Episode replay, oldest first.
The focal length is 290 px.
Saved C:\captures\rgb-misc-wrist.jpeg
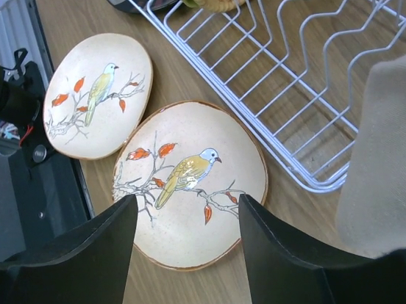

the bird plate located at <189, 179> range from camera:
35.3 centimeters
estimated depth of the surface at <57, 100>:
46.5 centimeters
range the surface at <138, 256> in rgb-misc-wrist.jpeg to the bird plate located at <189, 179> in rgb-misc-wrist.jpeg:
12.2 centimeters
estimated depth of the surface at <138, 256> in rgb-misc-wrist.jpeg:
36.8 centimeters
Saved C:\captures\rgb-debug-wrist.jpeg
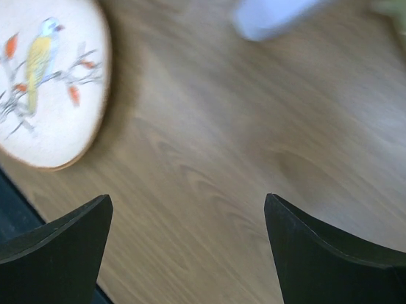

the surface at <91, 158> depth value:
30.4 centimeters
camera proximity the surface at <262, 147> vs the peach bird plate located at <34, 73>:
the surface at <262, 147>
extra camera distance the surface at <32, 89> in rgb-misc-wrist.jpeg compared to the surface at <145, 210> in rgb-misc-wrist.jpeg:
14.4 centimeters
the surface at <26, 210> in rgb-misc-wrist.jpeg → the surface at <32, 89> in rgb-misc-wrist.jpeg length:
21.6 centimeters
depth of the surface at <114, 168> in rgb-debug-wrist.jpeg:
29.4 centimeters
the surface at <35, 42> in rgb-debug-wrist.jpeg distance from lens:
29.4 centimeters
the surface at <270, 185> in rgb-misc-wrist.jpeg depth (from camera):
32.8 centimeters
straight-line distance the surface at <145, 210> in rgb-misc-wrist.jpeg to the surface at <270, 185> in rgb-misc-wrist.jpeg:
15.9 centimeters
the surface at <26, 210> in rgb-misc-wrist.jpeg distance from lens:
45.6 centimeters
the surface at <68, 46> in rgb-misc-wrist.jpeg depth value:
51.0 centimeters
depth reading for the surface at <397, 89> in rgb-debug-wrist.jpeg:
19.5 centimeters
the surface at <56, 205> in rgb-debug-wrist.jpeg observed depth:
33.5 centimeters
